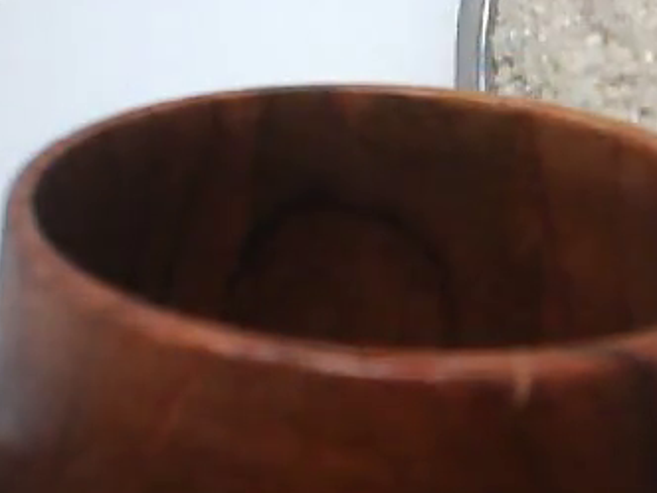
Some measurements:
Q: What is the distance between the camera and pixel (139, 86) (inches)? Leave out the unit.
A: 13.7
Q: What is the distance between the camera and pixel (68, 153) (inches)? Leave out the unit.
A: 3.9
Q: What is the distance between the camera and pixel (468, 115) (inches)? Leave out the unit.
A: 4.6
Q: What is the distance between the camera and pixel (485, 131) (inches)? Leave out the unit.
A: 4.6
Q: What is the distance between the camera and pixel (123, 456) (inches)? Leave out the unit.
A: 2.7
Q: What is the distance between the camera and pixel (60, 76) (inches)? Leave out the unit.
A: 14.7
